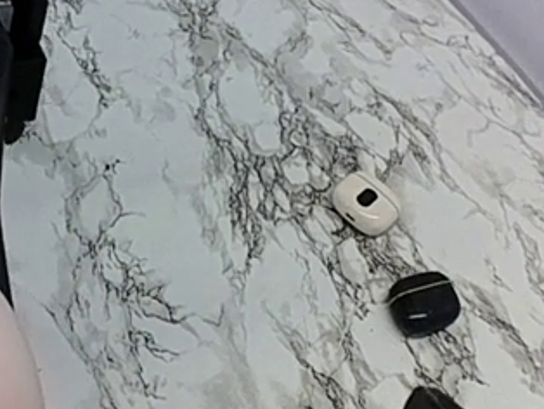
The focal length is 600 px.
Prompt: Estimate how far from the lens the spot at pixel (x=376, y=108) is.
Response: Approximately 57.0 cm.

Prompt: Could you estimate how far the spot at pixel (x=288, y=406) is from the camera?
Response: Approximately 37.4 cm.

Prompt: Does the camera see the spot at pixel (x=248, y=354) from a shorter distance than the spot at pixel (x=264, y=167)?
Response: Yes.

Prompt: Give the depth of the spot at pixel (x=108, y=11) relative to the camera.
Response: Approximately 57.7 cm.

